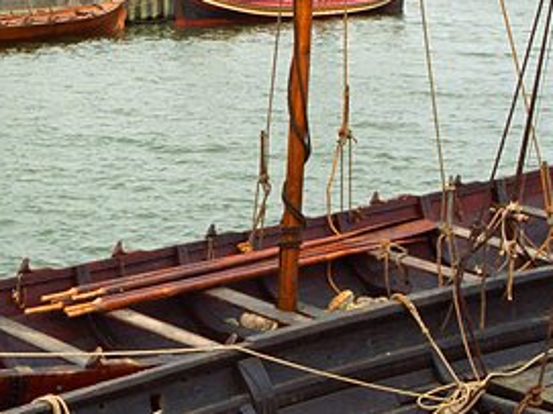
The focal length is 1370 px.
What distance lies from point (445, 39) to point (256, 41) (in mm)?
7746

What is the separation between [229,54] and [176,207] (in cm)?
2457

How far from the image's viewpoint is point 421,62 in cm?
4864

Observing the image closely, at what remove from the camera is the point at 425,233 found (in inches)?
636

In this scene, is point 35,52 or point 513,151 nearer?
point 513,151

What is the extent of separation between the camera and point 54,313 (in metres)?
13.3

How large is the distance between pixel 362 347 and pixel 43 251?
1224 centimetres

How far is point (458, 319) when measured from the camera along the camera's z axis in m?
12.2

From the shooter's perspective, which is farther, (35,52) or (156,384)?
(35,52)

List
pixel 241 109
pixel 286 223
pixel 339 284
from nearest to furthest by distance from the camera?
pixel 286 223 < pixel 339 284 < pixel 241 109

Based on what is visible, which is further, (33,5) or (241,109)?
(33,5)

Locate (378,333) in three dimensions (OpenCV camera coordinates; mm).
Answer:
(853, 1069, 11726)

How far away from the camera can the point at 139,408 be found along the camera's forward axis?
396 inches

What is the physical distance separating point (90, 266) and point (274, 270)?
1.93m

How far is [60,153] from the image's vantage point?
103ft

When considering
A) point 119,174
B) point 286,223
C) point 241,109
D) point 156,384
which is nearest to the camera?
point 156,384

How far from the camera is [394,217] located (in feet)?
54.4

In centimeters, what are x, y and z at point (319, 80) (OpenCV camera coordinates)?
(140, -421, 4642)

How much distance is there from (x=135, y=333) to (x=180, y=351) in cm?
207

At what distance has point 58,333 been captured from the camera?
13.2 metres

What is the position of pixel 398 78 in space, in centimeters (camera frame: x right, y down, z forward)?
(386, -409, 4471)

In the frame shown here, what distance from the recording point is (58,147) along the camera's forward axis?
32.2m

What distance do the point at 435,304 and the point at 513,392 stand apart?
102 cm
